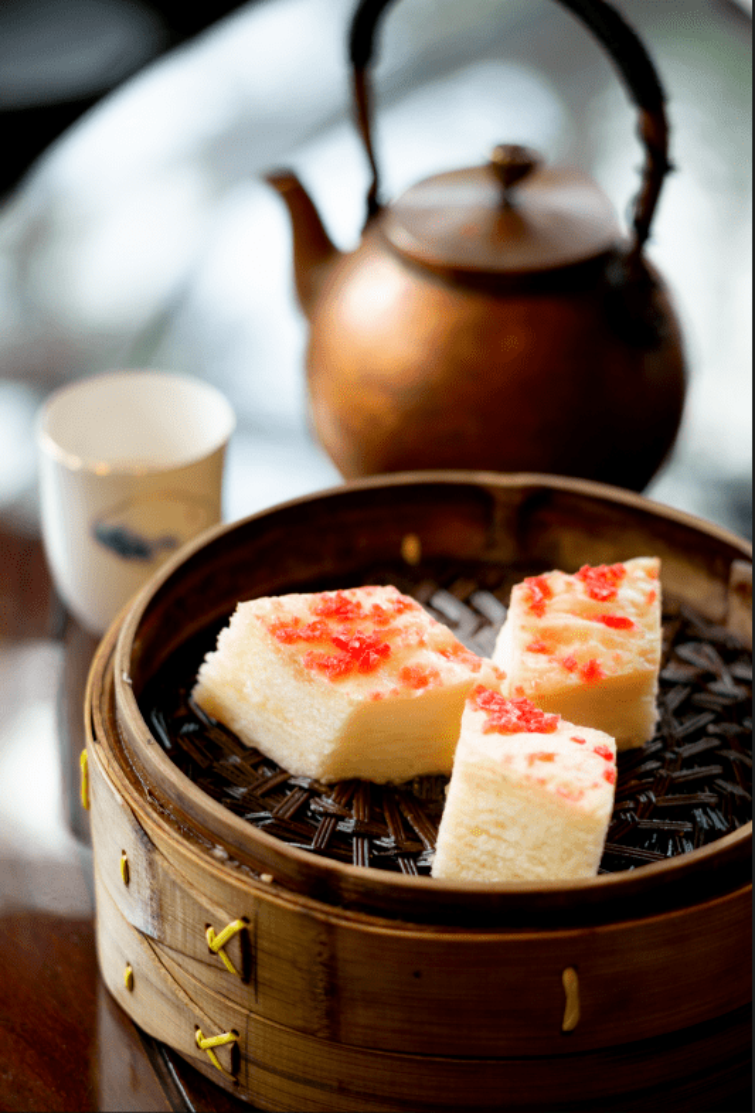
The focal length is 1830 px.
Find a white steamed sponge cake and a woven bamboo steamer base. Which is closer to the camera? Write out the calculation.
White steamed sponge cake: pixel (343, 683), depth ≈ 45.6 cm
Woven bamboo steamer base: pixel (388, 939), depth ≈ 40.0 cm
Comparison: 40.0 < 45.6
Answer: woven bamboo steamer base
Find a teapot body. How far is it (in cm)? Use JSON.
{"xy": [492, 370], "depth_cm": 56.9}
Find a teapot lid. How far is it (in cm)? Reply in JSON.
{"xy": [503, 217], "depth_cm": 57.5}
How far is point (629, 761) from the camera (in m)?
0.477
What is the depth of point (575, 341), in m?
0.569
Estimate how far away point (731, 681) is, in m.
0.506
